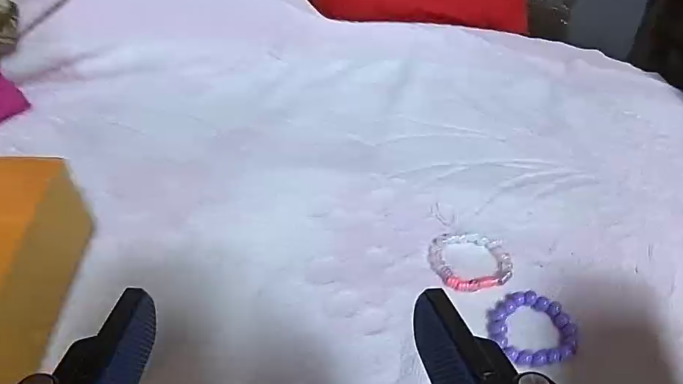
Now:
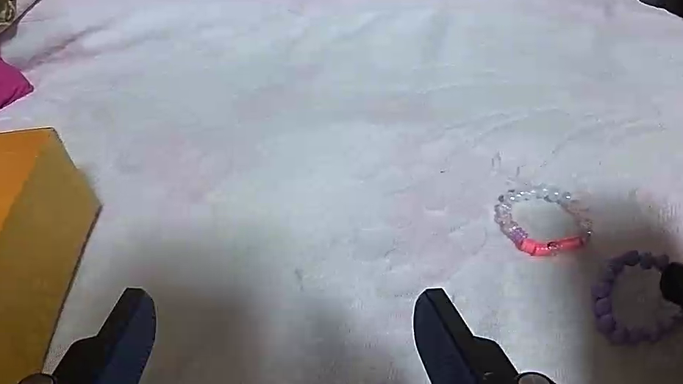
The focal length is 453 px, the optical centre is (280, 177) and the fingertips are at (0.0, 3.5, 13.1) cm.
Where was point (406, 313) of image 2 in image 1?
[346, 329]
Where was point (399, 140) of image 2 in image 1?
[352, 185]
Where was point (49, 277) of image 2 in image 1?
[51, 286]
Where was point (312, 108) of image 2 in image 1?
[280, 150]
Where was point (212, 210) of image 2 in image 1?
[187, 236]
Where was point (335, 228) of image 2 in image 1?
[290, 257]
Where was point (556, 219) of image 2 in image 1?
[481, 260]
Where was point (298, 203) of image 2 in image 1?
[259, 234]
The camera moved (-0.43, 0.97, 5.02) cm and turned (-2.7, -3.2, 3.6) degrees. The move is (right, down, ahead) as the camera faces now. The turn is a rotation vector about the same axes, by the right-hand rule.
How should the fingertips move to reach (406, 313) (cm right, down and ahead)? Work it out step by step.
Same point in image 1: (346, 329)
Lens distortion: too large to triangulate
Depth ≈ 19.6 cm
Right of the camera ≈ 5.8 cm
Down from the camera ≈ 6.2 cm
From the fingertips = (right, down, depth) - fingertips = (5.8, 6.2, 19.6) - (0.0, 3.5, 13.1) = (5.8, 2.7, 6.5) cm
Would the fingertips close on that exact spot? no
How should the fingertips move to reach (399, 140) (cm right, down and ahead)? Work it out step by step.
Same point in image 1: (352, 185)
Lens distortion: too large to triangulate
Depth ≈ 28.1 cm
Right of the camera ≈ 7.6 cm
Down from the camera ≈ -2.4 cm
From the fingertips = (right, down, depth) - fingertips = (7.6, -2.4, 28.1) - (0.0, 3.5, 13.1) = (7.6, -5.9, 15.0) cm
Would the fingertips close on that exact spot? no
